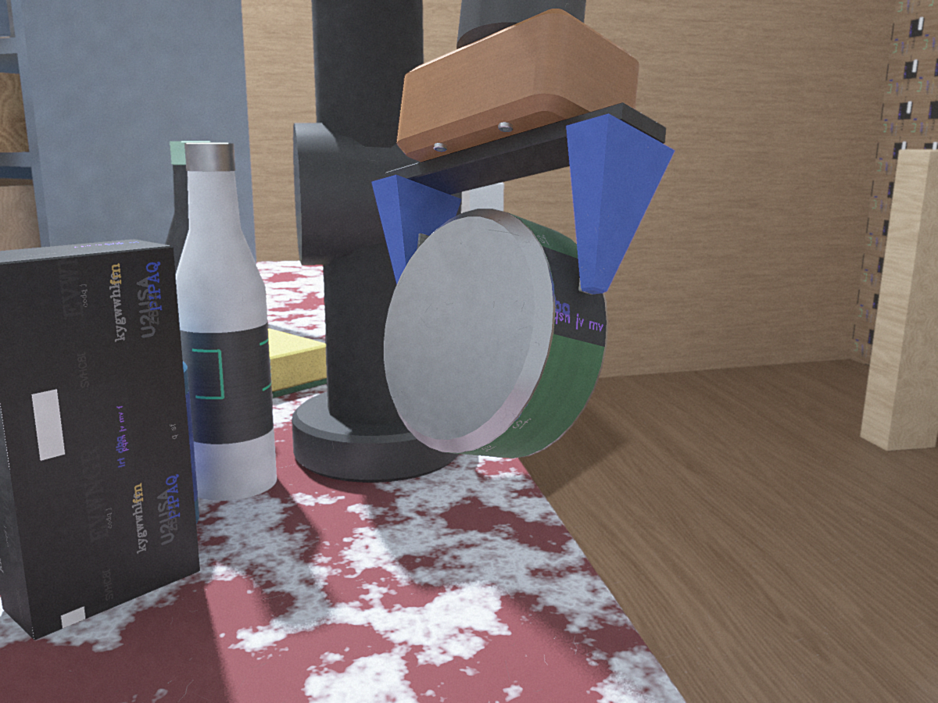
Question: Please verify whether the lens is less than 0.7 metres from the bottle at (224, 335). Reply YES or NO.
Answer: YES.

Question: Please verify whether the lens is less than 0.7 metres from the box at (91, 432). Reply YES or NO.
Answer: YES.

Question: Please verify whether the lens is less than 0.4 metres from the can at (493, 337). Reply YES or NO.
Answer: YES.

Question: Please verify whether the lens is less than 0.7 metres from the point at (432, 225). Reply YES or NO.
Answer: YES.

